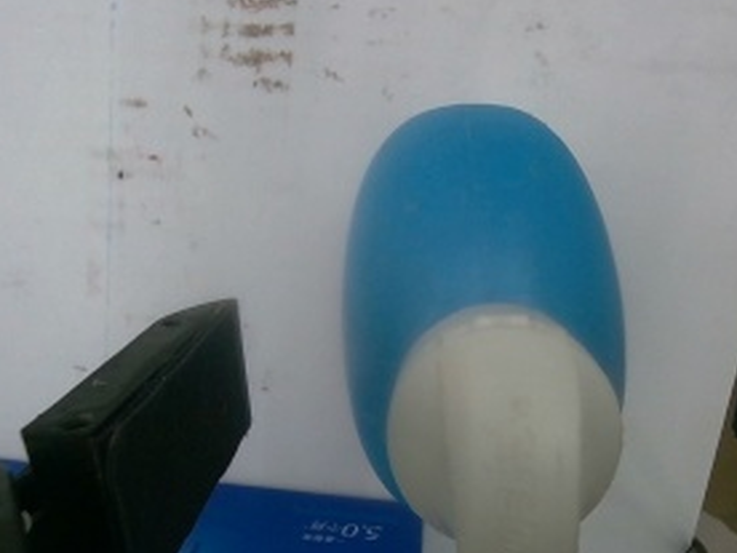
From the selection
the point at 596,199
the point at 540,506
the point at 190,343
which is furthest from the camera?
the point at 596,199

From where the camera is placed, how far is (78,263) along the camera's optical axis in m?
0.257

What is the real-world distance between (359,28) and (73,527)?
8.16 inches

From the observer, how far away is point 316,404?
0.854ft

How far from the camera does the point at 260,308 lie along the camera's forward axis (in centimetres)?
25.4

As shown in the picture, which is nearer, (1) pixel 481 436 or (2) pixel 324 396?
(1) pixel 481 436

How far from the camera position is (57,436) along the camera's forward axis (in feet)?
0.207

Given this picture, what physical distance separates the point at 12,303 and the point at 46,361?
0.029 meters

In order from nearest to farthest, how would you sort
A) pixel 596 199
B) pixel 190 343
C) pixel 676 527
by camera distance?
pixel 190 343, pixel 596 199, pixel 676 527

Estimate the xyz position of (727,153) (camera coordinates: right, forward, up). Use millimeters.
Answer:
(149, 226, 51)

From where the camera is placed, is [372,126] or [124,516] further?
[372,126]

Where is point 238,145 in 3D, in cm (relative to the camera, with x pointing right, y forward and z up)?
(-5.1, 24.2, 5.3)

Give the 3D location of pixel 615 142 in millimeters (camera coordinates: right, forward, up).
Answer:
(101, 229, 55)

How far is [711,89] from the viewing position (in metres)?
0.223

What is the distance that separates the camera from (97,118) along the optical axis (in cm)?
24.5

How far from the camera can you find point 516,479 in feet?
0.206

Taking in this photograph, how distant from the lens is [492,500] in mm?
64

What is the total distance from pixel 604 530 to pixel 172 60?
0.278m

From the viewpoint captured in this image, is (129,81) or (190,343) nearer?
(190,343)

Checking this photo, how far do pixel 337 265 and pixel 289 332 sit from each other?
3.6 cm

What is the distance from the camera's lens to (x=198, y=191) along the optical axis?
24.7 cm
